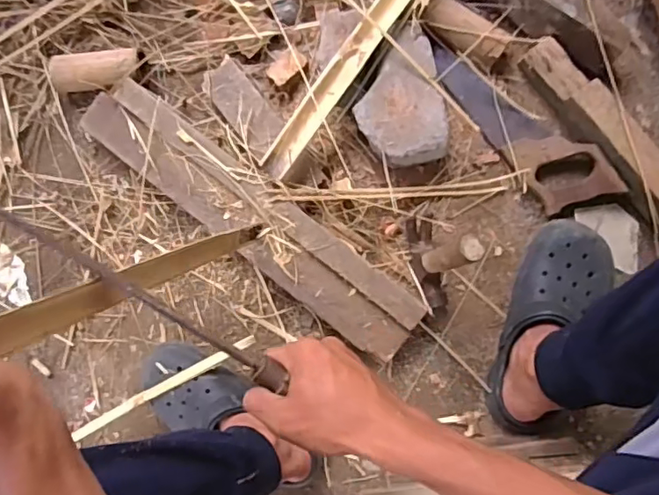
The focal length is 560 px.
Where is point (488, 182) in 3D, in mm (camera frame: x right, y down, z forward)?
(220, -90, 806)

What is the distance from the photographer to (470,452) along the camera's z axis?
362 millimetres

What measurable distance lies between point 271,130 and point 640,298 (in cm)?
50.4

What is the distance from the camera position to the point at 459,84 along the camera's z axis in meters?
0.804

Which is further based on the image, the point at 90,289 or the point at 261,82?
the point at 261,82

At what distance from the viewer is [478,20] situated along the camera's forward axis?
0.770 meters

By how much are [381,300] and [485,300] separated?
158mm

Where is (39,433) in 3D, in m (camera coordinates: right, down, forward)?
(-0.145, 0.093, 0.267)

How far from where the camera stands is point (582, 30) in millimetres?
746

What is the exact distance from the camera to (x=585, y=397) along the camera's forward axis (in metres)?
0.589

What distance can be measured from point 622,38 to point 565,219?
0.234 metres

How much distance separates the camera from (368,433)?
37.4cm

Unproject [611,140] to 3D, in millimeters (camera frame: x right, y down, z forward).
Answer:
(352, -133, 740)

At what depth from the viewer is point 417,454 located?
1.193 feet

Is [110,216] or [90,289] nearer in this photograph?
[90,289]

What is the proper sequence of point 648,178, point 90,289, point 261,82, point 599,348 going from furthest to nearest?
point 261,82 → point 648,178 → point 599,348 → point 90,289

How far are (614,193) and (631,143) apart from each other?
67mm

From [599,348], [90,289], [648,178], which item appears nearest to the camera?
[90,289]

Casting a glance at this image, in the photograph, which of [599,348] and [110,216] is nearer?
[599,348]

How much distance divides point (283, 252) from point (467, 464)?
45.5cm

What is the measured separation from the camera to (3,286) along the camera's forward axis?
84.2 centimetres

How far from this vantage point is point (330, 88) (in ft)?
2.461

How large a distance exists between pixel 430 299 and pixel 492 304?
95 mm
